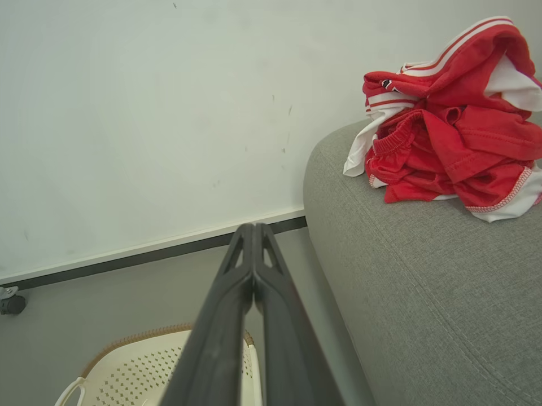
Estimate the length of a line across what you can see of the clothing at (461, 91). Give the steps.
True span ~ 15.8 cm
Opposite edges: (441, 200), (474, 24)
Span in pixels = sqrt((474 - 441)**2 + (200 - 24)**2) = 179 px
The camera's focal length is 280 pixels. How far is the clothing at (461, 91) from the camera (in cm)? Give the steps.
Depth = focal length * true span / span in pixels = 280 * 15.8 / 179 = 24.7 cm
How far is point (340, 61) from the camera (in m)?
0.570
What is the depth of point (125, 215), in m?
0.746
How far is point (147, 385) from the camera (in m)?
0.528
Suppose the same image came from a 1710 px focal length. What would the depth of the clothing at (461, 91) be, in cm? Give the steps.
Depth = focal length * true span / span in pixels = 1710 * 15.8 / 179 = 150.9 cm
